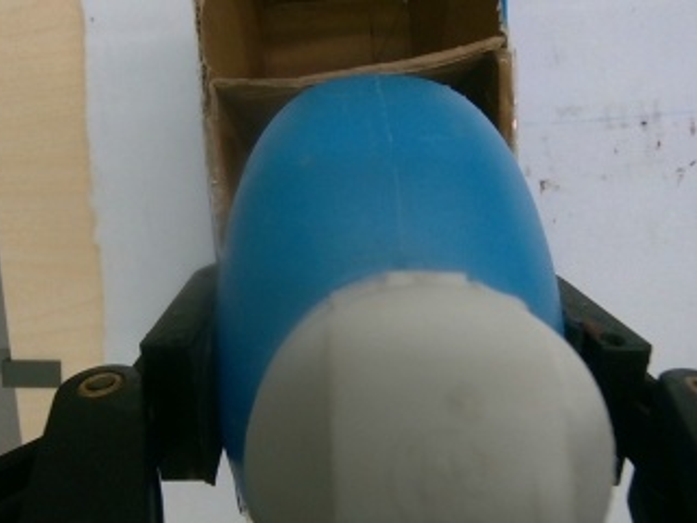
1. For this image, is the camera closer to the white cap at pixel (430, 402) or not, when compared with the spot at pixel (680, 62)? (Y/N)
Y
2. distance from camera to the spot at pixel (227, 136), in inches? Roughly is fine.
Somewhere near 6 inches.
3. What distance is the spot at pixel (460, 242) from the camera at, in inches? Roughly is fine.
Maybe 3 inches.
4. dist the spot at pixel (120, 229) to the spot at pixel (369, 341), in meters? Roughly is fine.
Around 0.31 meters.
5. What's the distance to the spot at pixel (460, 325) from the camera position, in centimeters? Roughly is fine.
Around 6 centimeters.
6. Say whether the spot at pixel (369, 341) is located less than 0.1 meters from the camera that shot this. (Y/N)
Y
